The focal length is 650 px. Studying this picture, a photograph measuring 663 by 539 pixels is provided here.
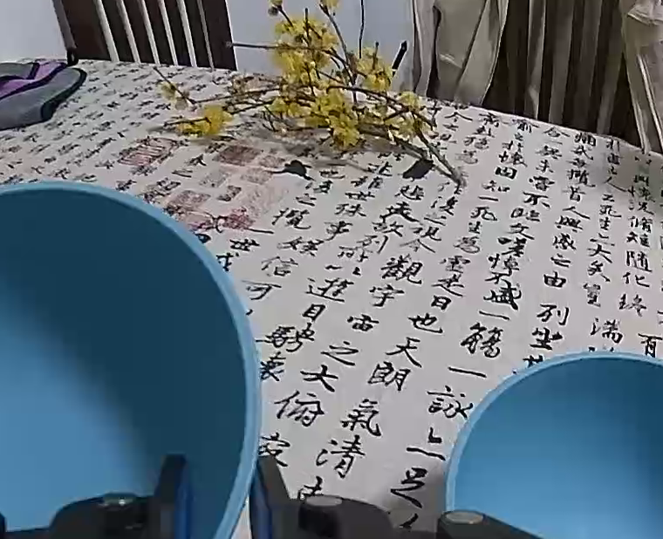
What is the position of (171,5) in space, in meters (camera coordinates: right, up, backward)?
(-0.291, 0.515, -1.156)

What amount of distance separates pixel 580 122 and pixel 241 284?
3.338 ft

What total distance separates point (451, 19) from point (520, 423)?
1096 mm

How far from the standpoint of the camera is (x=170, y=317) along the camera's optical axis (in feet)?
0.561

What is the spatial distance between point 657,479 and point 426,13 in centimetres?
112.4

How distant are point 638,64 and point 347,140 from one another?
808mm

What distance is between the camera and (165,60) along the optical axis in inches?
46.08

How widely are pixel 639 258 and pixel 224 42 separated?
105.4 centimetres

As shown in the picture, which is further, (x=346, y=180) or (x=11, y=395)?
(x=346, y=180)

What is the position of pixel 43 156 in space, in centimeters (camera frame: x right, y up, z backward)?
(-28.0, 11.6, -59.0)

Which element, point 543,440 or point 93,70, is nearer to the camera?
point 543,440

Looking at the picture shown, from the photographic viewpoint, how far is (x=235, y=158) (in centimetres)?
56.7

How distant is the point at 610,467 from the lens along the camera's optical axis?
0.867ft

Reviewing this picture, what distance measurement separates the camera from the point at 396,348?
368 millimetres

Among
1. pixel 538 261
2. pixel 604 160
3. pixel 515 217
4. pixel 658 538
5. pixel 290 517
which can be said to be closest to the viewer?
pixel 290 517

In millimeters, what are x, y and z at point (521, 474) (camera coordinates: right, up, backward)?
(81, -83, -254)

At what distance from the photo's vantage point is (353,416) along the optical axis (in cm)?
32.6

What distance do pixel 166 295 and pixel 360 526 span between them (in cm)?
9.8

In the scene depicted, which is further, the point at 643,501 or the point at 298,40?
the point at 298,40

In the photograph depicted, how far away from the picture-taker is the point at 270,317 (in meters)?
0.389

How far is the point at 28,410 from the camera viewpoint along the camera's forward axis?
0.619 feet

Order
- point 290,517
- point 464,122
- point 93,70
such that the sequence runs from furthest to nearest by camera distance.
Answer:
point 93,70 → point 464,122 → point 290,517

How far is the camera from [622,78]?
1.110m
